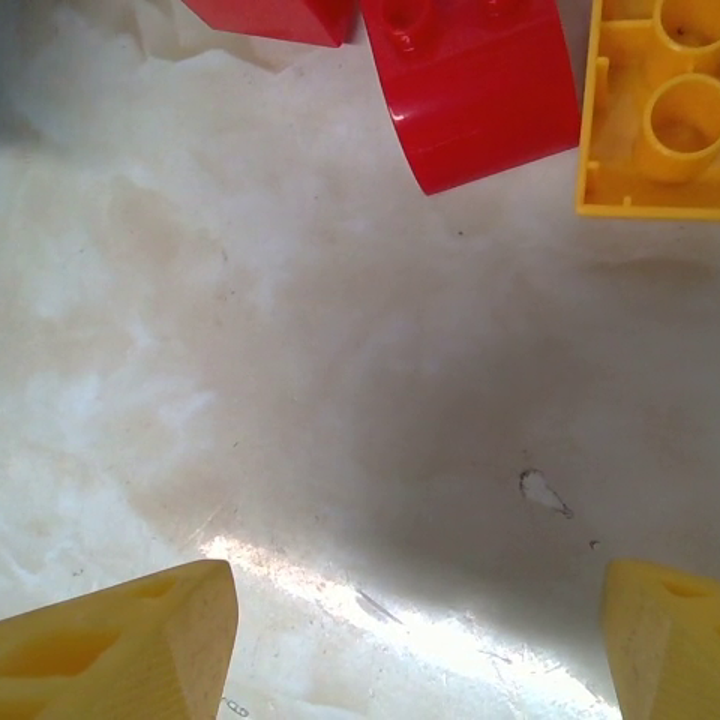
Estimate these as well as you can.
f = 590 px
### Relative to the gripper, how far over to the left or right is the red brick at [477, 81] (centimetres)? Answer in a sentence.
Relative to the jaws, the side-to-side position of the red brick at [477, 81] is 1.0cm right.

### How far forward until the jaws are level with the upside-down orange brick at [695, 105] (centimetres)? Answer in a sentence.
Only counting the approach direction, the upside-down orange brick at [695, 105] is forward of the fingertip plane by 3.3cm.

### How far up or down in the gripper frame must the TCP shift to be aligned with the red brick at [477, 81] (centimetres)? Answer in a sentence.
In the end effector frame, the vertical misalignment between the approach axis and the red brick at [477, 81] is 7.3cm up.

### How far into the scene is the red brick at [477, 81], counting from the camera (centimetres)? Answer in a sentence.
In this image, the depth of the red brick at [477, 81] is roughly 10.0cm.

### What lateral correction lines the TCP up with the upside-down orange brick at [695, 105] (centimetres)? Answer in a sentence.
To line the gripper up with the upside-down orange brick at [695, 105], it needs to move 4.4cm right.

